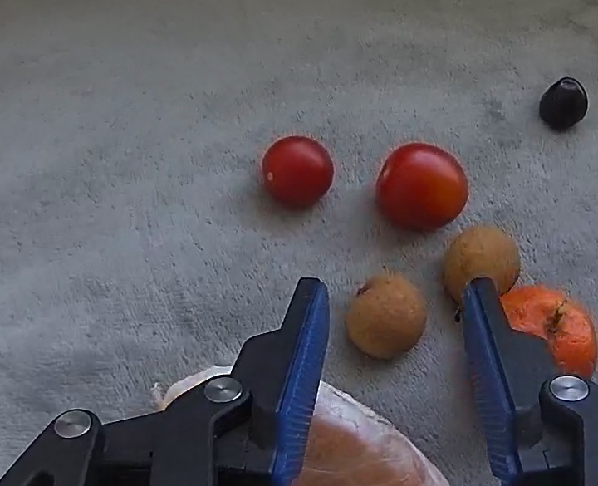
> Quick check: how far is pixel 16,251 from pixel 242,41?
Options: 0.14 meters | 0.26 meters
0.14 meters
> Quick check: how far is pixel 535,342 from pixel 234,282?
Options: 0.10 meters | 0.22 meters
0.10 meters
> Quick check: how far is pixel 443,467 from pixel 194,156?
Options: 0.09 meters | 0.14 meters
0.14 meters
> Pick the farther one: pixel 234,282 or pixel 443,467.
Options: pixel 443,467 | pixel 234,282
pixel 234,282
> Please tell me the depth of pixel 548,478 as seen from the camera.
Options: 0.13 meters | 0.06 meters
0.06 meters
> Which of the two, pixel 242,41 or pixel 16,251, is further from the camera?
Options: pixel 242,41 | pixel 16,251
pixel 242,41
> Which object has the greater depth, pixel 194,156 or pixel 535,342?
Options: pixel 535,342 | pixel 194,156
pixel 194,156
